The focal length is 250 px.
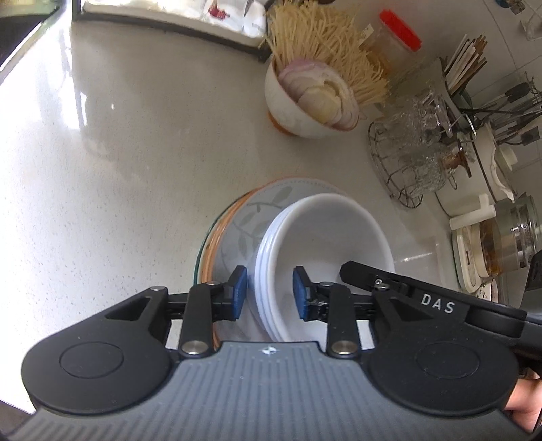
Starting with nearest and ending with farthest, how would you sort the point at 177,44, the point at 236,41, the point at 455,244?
the point at 177,44 < the point at 236,41 < the point at 455,244

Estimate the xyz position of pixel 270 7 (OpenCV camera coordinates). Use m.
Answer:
(-0.001, -0.356, 0.334)

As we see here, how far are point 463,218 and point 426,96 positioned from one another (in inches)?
10.31

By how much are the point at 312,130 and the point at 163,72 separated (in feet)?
0.57

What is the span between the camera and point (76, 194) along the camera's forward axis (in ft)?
0.52

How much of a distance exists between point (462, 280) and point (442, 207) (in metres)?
0.17

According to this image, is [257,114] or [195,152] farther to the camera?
[257,114]

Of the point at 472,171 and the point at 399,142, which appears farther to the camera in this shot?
the point at 472,171

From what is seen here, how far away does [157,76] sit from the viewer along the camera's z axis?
0.732 feet

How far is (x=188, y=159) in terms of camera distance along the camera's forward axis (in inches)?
8.57

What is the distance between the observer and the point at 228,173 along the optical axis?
23.5cm

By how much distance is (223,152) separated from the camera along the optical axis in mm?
239

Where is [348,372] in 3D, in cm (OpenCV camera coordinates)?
(1.9, 3.8, 5.0)

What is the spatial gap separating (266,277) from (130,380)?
0.09 m

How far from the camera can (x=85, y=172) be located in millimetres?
166

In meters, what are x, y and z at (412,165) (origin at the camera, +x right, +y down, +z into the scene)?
(0.206, -0.070, 0.326)

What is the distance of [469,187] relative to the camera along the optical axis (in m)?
0.40

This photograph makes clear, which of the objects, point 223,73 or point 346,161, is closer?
point 223,73

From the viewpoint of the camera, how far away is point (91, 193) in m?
0.17

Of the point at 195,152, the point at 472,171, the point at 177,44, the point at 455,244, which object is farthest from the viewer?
the point at 455,244

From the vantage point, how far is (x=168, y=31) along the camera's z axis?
0.811 ft

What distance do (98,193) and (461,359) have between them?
9.10 inches

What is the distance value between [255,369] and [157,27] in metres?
0.36
